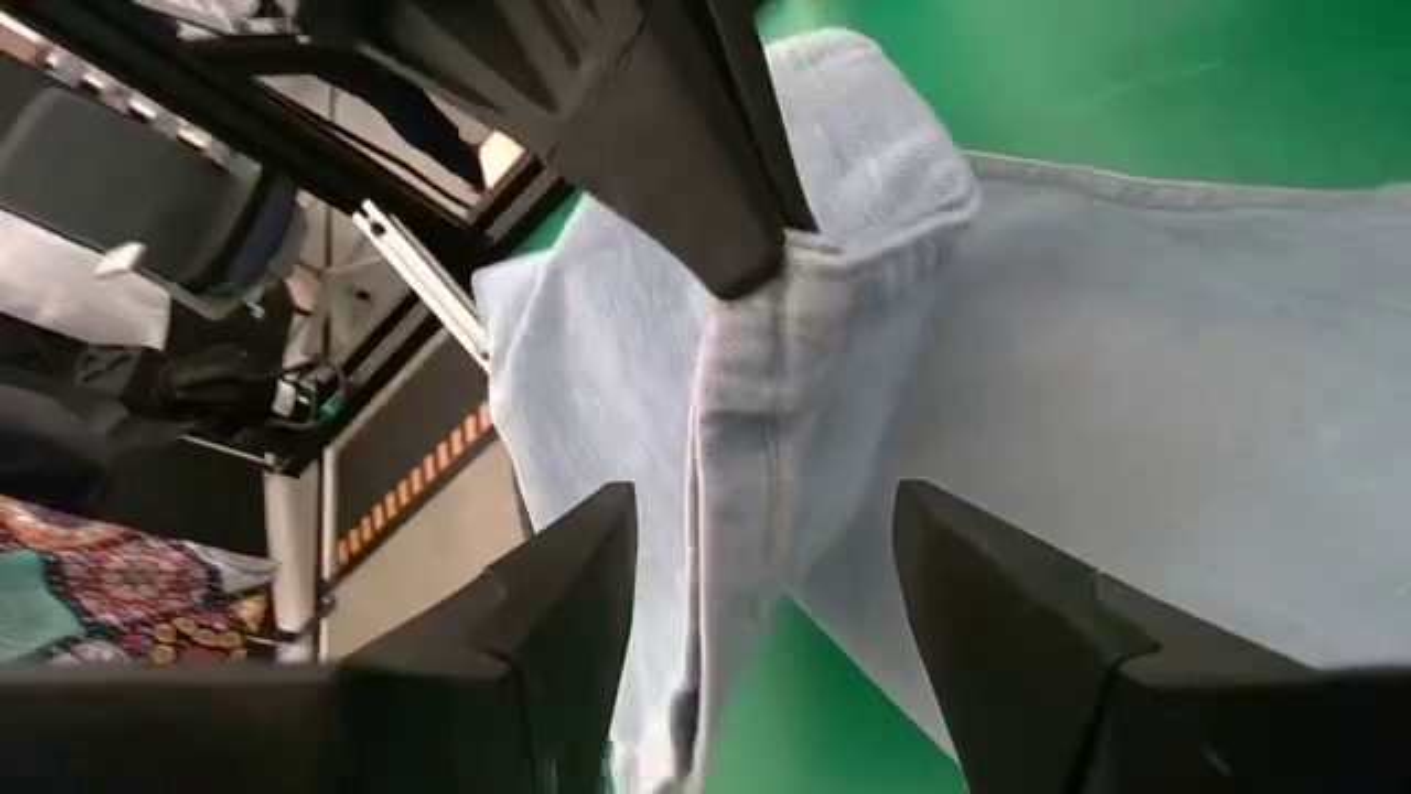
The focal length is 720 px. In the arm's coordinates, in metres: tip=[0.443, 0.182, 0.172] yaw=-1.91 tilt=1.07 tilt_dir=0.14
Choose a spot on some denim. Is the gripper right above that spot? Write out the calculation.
Denim: at (1099, 349)
Spot straight below the gripper: (1096, 670)
Gap right in the image ≈ 0.029 m
Gap up in the image ≈ 0.106 m
Image right, in the arm's axes = (cos(yaw), sin(yaw)) = (cos(-1.91), sin(-1.91)) = (-0.333, -0.943)
Image up, in the arm's axes = (-sin(yaw), cos(yaw)) = (0.943, -0.333)
Move = gap right × image right + gap up × image up = 0.029 × (-0.333, -0.943) + 0.106 × (0.943, -0.333) = (0.090, -0.063) m
New position = tip + move = (0.443, 0.182) + (0.090, -0.063) = (0.533, 0.119) m
Distance to move = √(0.090² + (-0.063)²) = 0.110 m
Lined up (within 0.02 m)? 0.110 ≥ 0.02, so no
